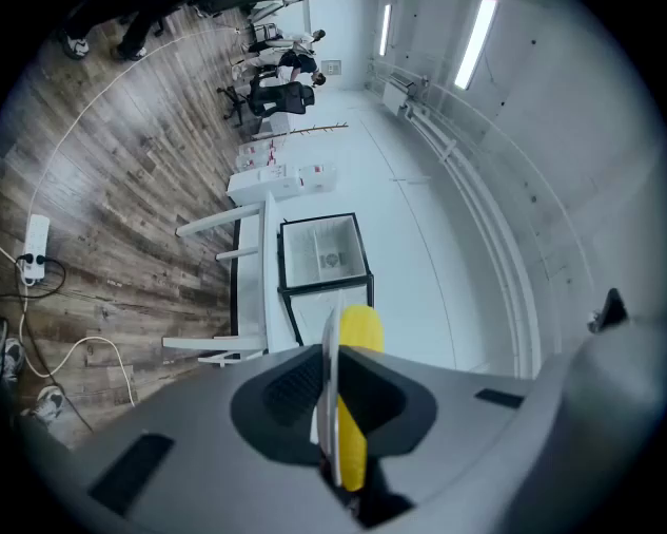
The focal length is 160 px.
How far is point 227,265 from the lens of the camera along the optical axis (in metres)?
1.46

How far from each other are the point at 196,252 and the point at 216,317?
1.867 feet

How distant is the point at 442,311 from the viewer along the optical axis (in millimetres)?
1401

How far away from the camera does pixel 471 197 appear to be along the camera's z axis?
137.6 centimetres

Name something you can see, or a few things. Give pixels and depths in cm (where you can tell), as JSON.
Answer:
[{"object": "corn", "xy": [358, 334]}, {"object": "plate", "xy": [328, 327]}, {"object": "small fridge", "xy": [324, 254], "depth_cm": 107.2}]

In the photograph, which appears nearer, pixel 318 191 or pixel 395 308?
pixel 395 308

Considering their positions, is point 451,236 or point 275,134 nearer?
point 451,236

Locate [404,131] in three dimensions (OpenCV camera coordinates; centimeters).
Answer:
(136.9, -263.3, 239.0)

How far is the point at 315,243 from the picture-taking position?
3.336 ft

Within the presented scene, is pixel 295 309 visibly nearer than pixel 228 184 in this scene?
Yes

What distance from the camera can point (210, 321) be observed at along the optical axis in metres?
1.07

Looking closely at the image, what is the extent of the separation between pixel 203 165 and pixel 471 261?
3075 millimetres

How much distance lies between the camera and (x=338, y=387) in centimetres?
9.6

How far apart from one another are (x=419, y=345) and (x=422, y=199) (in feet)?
5.70

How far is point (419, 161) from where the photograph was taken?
82.26 inches

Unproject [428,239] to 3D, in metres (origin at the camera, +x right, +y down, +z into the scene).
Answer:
(1.088, -0.322, 1.658)

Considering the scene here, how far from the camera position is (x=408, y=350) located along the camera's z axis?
1.28 meters

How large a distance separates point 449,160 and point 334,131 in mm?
1936
